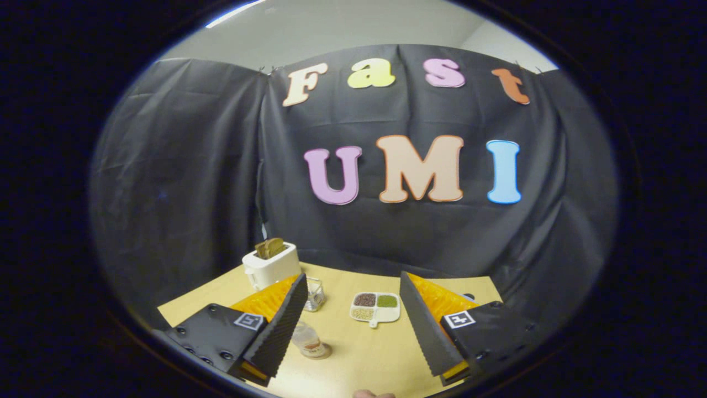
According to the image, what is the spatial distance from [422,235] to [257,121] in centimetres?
123.1

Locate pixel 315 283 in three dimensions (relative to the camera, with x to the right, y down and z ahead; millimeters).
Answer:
(-144, 303, 553)

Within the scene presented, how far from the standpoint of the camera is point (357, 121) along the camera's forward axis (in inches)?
29.11

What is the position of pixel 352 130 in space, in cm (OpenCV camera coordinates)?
(-2.4, -39.2, 75.8)

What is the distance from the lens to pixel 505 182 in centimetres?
55.4

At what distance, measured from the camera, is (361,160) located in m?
0.77

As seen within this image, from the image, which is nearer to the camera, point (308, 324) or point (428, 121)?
point (308, 324)

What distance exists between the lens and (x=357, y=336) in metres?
0.37

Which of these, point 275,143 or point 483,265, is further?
point 275,143

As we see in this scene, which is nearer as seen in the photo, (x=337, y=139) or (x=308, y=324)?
(x=308, y=324)

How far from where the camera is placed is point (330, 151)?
825 mm

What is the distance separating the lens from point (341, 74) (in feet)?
2.30

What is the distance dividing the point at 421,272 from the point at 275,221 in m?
0.92

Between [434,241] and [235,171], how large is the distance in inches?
44.90

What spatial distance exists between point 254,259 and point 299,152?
651mm

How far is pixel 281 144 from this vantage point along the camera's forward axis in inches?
36.51

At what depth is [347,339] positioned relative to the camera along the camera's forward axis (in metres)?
0.36

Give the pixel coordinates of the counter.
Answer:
[359,359]
